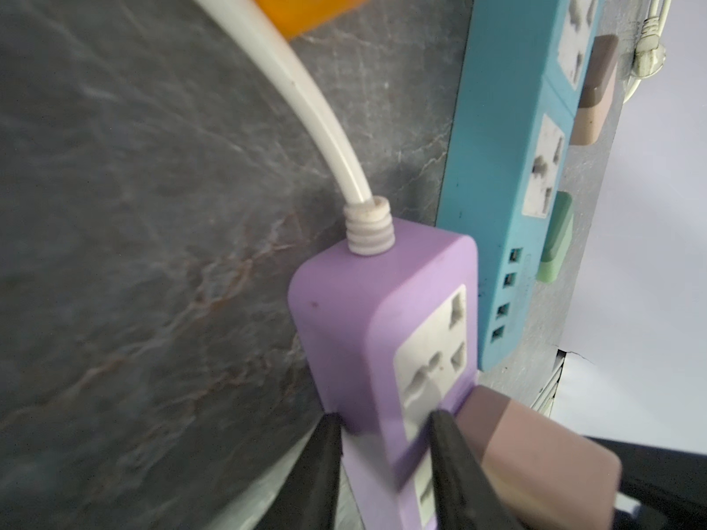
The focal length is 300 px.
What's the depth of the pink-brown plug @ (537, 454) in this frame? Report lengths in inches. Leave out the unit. 3.4
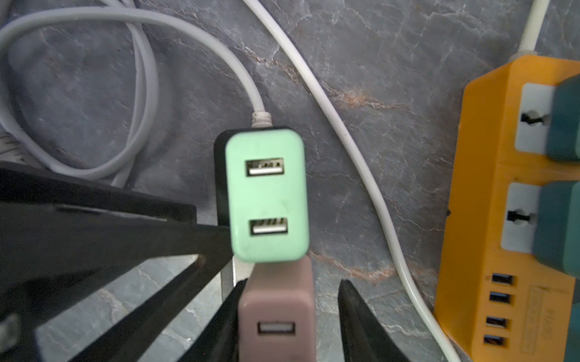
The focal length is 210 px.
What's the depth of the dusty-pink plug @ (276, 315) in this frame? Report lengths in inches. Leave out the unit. 2.7
